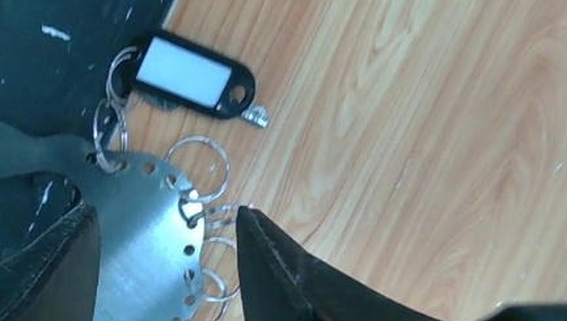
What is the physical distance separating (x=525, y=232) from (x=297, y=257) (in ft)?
0.68

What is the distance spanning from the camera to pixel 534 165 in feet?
0.92

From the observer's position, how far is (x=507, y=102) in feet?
0.87

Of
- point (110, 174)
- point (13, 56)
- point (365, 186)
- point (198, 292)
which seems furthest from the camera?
point (365, 186)

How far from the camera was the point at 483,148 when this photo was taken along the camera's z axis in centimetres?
26.4

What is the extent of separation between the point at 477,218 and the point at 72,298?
0.20m

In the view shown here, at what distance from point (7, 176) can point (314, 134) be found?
0.11 metres

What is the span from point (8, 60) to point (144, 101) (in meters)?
0.05

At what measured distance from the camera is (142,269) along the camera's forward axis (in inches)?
7.55

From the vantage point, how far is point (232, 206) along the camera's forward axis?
0.21m

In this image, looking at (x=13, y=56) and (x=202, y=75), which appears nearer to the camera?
(x=13, y=56)

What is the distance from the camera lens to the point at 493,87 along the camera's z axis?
25.9cm

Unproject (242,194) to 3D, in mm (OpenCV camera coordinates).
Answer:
(-16, 13, 209)

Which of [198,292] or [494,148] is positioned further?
[494,148]

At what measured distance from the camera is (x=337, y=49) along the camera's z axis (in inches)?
8.58

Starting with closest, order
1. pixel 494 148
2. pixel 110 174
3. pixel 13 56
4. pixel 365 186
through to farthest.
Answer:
1. pixel 13 56
2. pixel 110 174
3. pixel 365 186
4. pixel 494 148

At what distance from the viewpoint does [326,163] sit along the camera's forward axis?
0.23 meters

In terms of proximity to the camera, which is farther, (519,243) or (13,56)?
(519,243)

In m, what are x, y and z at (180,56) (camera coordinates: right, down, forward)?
(-0.034, -0.034, 0.181)

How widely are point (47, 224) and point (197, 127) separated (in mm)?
61

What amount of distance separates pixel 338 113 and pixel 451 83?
0.06 meters

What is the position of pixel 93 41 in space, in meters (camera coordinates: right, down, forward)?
(-0.060, -0.038, 0.171)

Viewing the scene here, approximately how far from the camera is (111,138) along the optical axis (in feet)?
0.59
